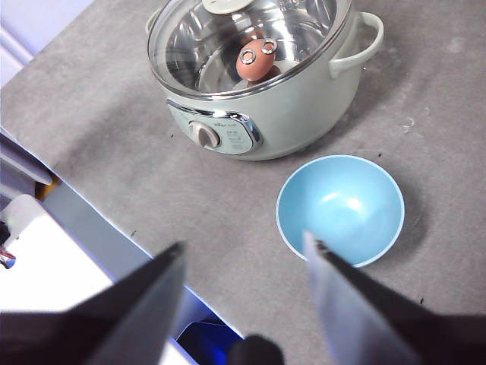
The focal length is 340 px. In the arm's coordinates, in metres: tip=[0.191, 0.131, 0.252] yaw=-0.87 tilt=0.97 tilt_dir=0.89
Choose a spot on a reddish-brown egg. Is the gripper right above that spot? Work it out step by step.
Reddish-brown egg: pixel (254, 62)
Going straight down, the gripper lands at: (311, 341)
Gap right in the image ≈ -0.034 m
Gap up in the image ≈ 0.304 m
Image right, in the arm's axes = (cos(yaw), sin(yaw)) = (cos(-0.87), sin(-0.87)) = (0.645, -0.764)
Image up, in the arm's axes = (-sin(yaw), cos(yaw)) = (0.764, 0.645)
Move = gap right × image right + gap up × image up = -0.034 × (0.645, -0.764) + 0.304 × (0.764, 0.645) = (0.210, 0.222) m
Goal = tip + move = (0.191, 0.131) + (0.210, 0.222) = (0.401, 0.353) m
Length of the move = √(0.210² + 0.222²) = 0.306 m
Lined up (within 0.02 m)? 0.306 ≥ 0.02, so no
